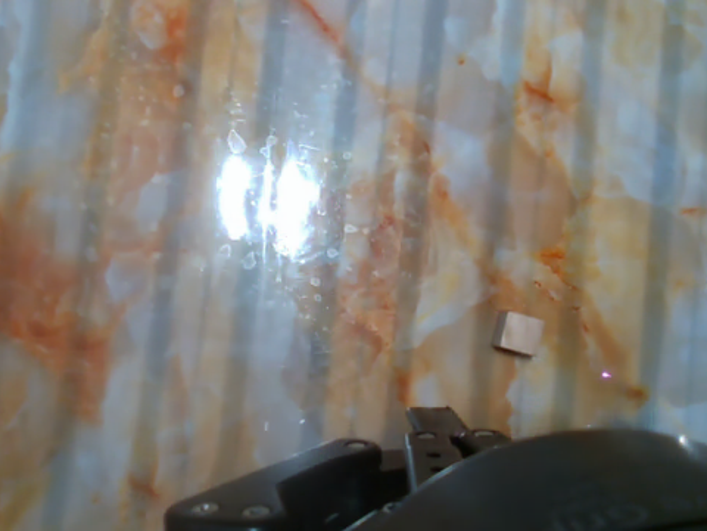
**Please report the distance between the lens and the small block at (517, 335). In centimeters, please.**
It's about 35.6 centimeters away.

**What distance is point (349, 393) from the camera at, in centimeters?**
About 37.0 centimeters.

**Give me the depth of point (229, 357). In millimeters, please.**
That's 368 millimeters.

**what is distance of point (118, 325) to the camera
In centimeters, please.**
That's 36.7 centimeters.

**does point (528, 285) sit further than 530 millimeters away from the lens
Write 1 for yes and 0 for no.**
0

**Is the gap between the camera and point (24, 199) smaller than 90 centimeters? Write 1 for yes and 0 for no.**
1

